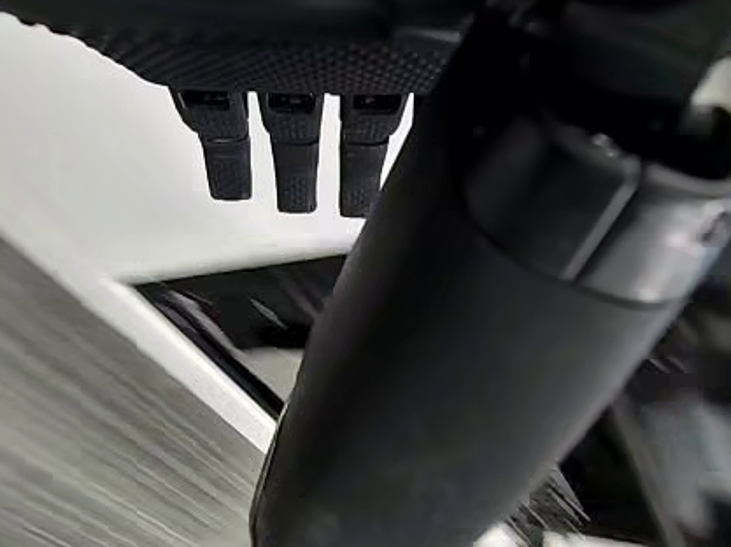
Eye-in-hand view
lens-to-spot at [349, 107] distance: 104 mm.
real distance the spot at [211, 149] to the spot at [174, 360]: 714 mm.
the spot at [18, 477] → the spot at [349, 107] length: 743 mm.
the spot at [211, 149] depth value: 128 mm.
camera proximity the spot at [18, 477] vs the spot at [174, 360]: The spot at [18, 477].
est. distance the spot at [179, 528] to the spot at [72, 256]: 494 mm.
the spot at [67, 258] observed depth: 618 mm.
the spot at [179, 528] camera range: 846 mm.
